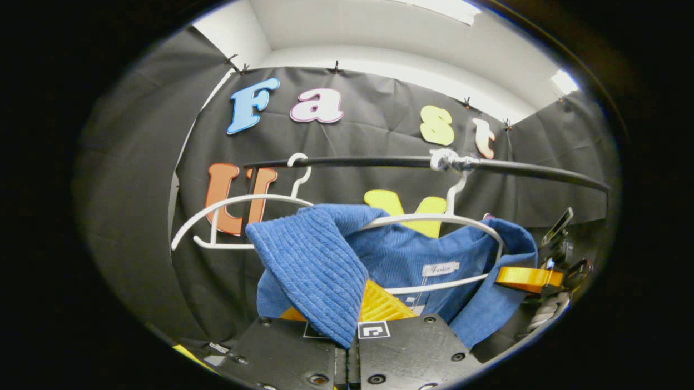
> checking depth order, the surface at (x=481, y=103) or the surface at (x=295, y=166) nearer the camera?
the surface at (x=295, y=166)
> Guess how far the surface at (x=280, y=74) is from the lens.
0.66 meters
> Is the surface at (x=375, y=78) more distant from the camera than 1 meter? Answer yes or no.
no
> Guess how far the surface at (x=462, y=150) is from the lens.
0.64 meters
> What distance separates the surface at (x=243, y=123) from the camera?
0.60 meters
